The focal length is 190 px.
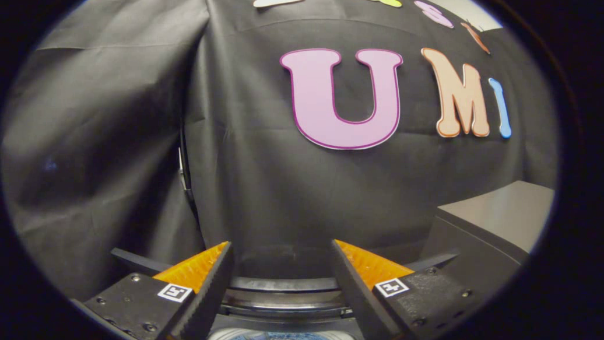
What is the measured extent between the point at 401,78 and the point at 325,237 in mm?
517

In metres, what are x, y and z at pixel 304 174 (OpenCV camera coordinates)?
(0.007, 0.013, 0.457)

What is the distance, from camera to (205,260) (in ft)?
0.340

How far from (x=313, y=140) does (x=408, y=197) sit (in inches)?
11.95

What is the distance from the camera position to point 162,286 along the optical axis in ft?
0.185

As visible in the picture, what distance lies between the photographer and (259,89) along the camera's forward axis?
0.432 m

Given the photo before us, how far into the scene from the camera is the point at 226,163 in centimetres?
42.5

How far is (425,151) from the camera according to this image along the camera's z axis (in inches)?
16.60

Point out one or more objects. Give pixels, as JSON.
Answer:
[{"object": "raised lid", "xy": [285, 287]}]

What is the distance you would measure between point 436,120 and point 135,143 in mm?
705

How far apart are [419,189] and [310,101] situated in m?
0.384

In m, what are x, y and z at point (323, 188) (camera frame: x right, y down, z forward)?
(0.053, 0.052, 0.460)

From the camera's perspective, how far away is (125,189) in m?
0.237

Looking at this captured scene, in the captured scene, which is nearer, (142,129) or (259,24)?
(142,129)

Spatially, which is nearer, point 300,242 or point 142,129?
point 142,129

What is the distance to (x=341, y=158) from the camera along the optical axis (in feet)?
1.464

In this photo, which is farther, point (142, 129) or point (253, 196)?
point (253, 196)

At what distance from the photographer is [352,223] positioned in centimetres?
46.8
